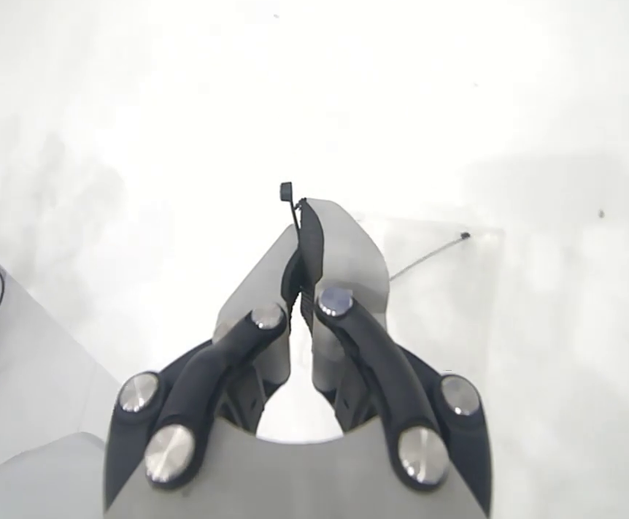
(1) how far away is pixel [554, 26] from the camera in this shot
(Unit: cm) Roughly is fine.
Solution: 16 centimetres or so.
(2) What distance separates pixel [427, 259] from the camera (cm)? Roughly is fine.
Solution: About 20 centimetres from the camera.
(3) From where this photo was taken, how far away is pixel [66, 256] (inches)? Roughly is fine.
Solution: Looks like 14 inches.
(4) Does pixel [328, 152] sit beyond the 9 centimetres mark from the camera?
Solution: yes
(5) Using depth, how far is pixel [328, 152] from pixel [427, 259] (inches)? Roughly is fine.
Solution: My estimate is 4 inches.
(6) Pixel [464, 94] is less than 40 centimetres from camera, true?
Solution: yes
